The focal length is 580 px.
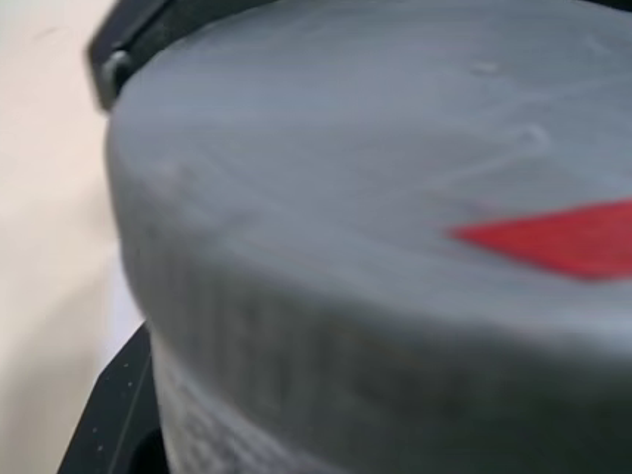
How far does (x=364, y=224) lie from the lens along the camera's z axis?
0.167ft

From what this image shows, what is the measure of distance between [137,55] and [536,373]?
5.0 cm

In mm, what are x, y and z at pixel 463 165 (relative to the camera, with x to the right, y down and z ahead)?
(14, -7, 55)

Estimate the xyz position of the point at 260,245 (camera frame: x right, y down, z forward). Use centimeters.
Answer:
(-0.5, 0.1, 5.0)

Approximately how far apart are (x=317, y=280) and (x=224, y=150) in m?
0.018

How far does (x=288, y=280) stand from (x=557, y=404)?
0.024m

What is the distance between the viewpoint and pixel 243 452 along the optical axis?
0.060m

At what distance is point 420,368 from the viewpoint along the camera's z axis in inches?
1.86

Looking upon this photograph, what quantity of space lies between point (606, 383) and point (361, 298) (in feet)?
0.068

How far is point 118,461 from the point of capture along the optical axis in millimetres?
63

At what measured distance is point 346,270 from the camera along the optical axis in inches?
1.91

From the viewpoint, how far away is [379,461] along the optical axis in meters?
0.053

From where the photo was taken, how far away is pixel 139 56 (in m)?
0.062

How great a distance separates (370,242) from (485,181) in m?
0.013

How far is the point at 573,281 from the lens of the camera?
0.048m

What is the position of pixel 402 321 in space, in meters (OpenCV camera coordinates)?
(0.007, 0.007, 0.046)

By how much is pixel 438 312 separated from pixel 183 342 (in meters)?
0.027

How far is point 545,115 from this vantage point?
0.061 meters
